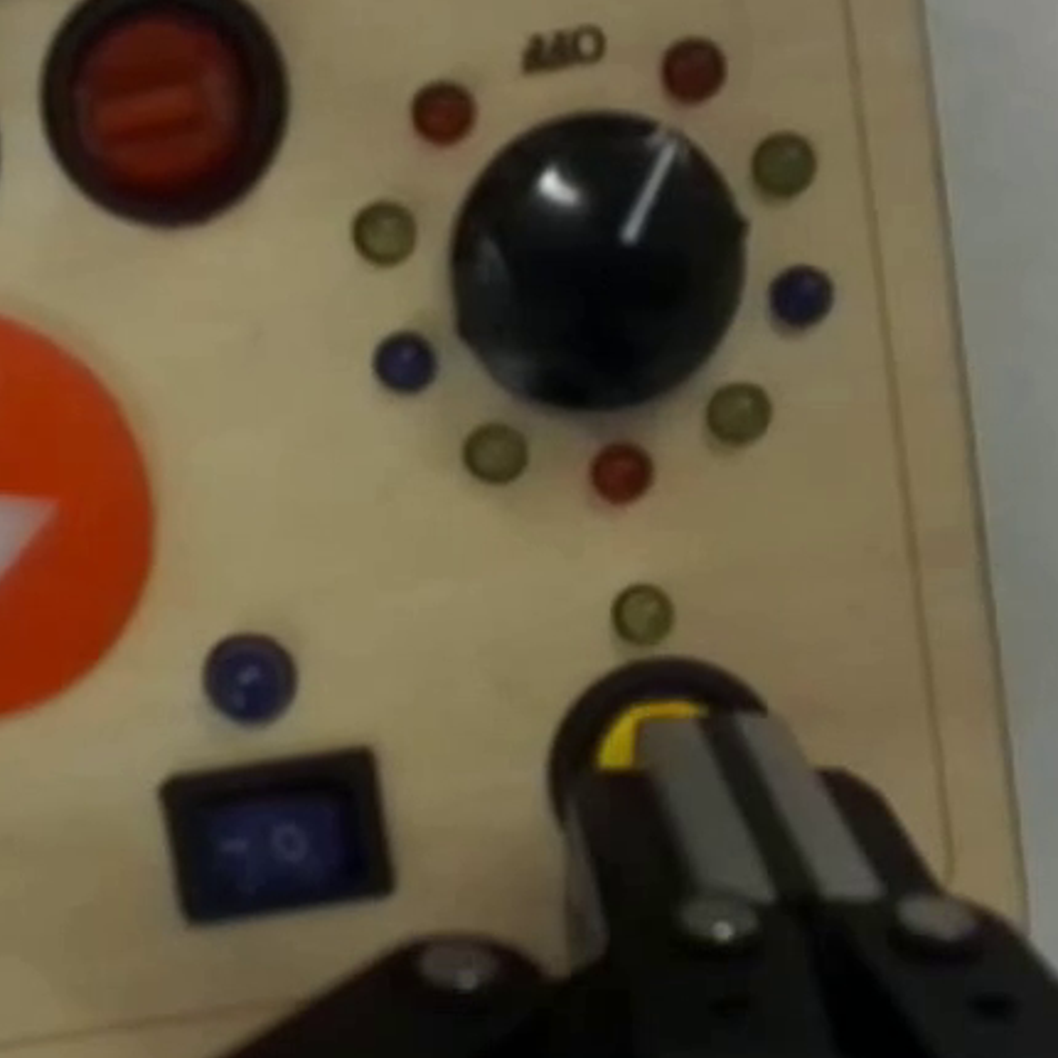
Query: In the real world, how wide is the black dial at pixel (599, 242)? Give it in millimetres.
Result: approximately 26 mm
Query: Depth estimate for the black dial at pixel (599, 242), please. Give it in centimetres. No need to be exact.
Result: approximately 16 cm
